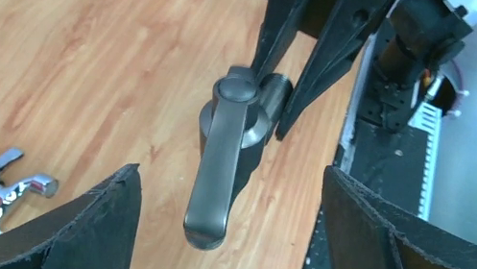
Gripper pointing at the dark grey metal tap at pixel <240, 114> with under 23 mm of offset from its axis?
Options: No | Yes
Yes
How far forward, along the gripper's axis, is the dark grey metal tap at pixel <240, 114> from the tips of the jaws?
20 mm.
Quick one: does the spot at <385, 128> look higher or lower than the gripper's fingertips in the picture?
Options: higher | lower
higher
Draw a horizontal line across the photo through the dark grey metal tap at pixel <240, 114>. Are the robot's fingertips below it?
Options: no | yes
yes
